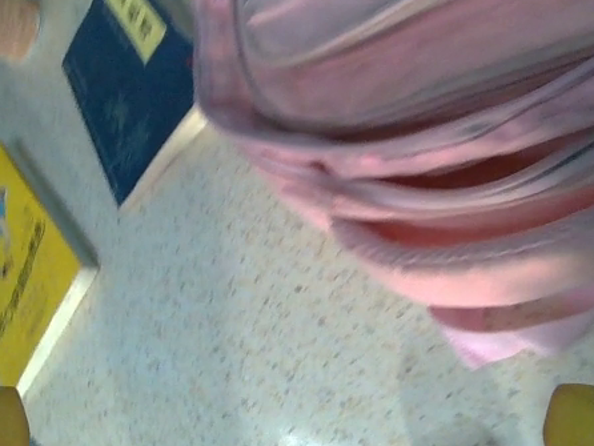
- What distance is the spot at pixel (8, 141) from the camera at? Roughly is fine.
- about 528 millimeters
- Depth of the spot at pixel (561, 380) from the viewer? Roughly is fine.
- about 221 millimeters
- Which object, the spot at pixel (433, 360) or the spot at pixel (550, 432), has more distance to the camera?
- the spot at pixel (433, 360)
- From this vantage point, how far off is the spot at pixel (348, 40)? Roughly is fine.
- about 221 millimeters
- Tell me the distance from the viewpoint to the spot at pixel (558, 284). Roughly is fine.
- about 183 millimeters
